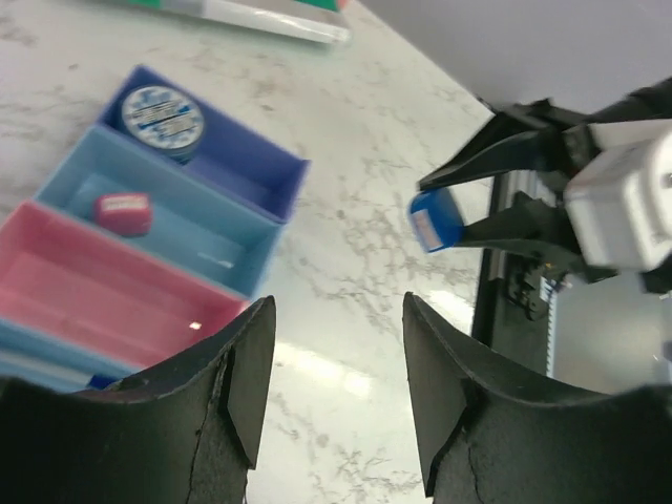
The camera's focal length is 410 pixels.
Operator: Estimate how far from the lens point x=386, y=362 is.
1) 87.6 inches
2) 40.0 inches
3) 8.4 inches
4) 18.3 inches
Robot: 4)
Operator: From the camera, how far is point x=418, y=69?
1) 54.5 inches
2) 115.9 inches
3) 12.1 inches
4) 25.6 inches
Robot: 4)
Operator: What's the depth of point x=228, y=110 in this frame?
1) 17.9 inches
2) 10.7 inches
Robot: 1)
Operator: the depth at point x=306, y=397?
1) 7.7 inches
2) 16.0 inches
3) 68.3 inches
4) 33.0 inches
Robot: 2)
